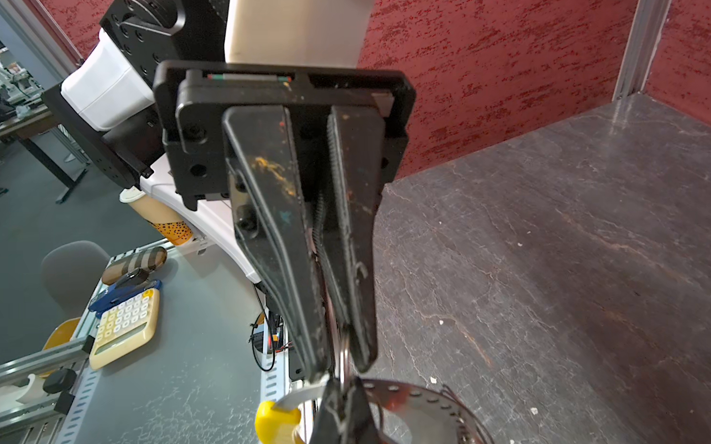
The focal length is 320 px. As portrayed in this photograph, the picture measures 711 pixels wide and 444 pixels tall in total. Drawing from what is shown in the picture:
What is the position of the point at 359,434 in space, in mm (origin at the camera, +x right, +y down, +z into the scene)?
(1, 44, 72)

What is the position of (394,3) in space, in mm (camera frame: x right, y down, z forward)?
(66, -357, 556)

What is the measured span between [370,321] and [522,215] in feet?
1.84

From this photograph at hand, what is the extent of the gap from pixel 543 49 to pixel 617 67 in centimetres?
19.5

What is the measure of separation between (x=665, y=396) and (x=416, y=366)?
0.27m

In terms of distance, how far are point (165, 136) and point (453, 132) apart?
0.71m

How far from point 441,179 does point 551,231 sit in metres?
0.23

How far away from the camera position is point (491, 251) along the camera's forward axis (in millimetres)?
544

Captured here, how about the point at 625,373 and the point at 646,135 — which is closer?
the point at 625,373

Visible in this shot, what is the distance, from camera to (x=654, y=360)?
1.295ft

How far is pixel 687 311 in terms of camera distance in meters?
0.42

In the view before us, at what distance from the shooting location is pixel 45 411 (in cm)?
53.6

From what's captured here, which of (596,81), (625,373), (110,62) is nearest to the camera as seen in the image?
(110,62)

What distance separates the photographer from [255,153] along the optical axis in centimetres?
10.1

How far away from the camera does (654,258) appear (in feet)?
1.54

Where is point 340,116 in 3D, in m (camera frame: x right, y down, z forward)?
(-0.006, -0.036, 0.116)

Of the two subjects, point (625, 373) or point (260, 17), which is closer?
point (260, 17)

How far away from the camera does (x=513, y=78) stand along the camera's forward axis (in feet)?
2.26

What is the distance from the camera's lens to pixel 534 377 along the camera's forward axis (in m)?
0.41

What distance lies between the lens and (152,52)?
0.20 m

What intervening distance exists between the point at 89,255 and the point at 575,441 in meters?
1.14

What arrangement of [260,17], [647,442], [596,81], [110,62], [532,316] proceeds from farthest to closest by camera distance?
1. [596,81]
2. [532,316]
3. [647,442]
4. [110,62]
5. [260,17]

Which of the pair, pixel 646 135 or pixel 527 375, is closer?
pixel 527 375
